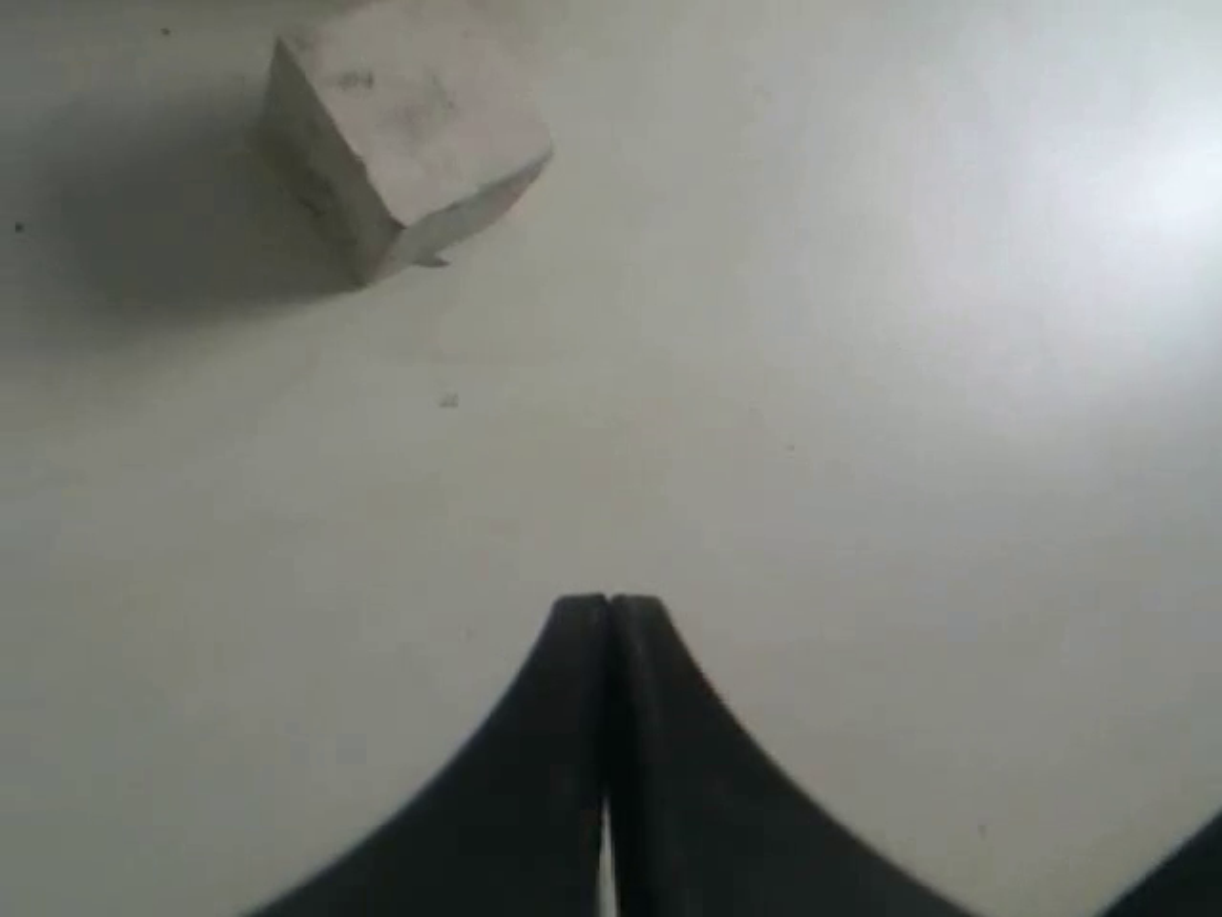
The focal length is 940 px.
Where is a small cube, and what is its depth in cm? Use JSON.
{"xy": [401, 125], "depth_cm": 17.7}
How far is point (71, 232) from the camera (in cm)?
18.6
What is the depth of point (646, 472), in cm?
23.1
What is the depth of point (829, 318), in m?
0.264
